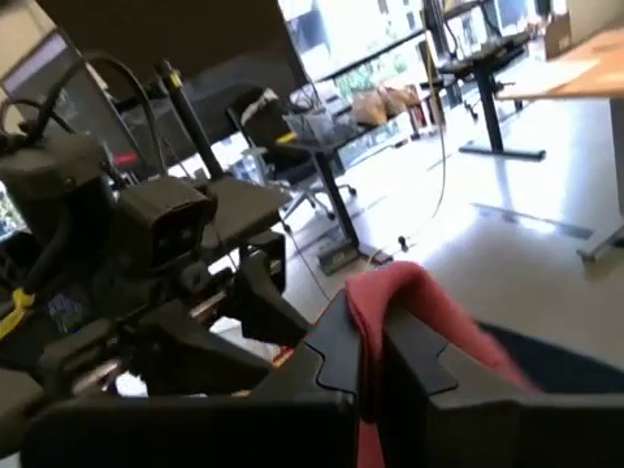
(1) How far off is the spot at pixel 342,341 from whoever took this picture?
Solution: Somewhere near 75 mm.
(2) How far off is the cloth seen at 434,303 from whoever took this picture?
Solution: Somewhere near 102 mm.
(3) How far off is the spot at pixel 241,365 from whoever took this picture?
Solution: Somewhere near 219 mm.
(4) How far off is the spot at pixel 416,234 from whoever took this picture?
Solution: Somewhere near 2573 mm.
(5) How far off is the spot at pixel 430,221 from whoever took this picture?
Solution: Somewhere near 2644 mm.
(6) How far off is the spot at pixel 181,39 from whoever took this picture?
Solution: Somewhere near 3117 mm.
